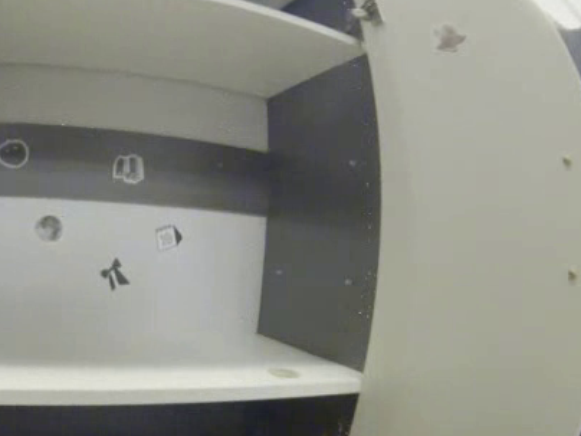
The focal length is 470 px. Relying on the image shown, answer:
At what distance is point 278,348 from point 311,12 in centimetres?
56.1

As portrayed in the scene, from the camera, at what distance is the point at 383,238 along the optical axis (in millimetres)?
511

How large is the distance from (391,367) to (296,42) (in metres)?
0.43

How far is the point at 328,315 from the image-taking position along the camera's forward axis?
56.3 cm

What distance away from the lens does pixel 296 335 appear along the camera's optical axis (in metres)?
0.60

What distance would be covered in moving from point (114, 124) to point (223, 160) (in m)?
0.17

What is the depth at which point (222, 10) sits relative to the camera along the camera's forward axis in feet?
1.56

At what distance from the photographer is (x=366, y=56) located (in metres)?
0.56

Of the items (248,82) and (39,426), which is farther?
(248,82)

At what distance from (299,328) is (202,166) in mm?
294

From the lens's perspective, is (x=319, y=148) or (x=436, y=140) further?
(x=319, y=148)

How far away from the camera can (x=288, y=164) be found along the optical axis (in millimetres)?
684

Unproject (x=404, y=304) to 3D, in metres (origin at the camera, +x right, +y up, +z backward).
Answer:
(0.124, -0.091, -0.467)

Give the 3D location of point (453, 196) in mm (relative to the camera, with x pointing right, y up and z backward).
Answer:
(166, 33, -439)

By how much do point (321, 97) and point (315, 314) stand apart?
1.087 ft

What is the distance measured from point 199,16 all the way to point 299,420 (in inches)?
22.51

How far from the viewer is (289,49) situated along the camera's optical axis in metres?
0.57

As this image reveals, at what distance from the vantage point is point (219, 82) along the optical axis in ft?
2.22

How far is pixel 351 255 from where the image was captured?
1.807 ft

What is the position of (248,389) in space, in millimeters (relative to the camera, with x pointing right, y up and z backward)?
(-32, -172, -387)
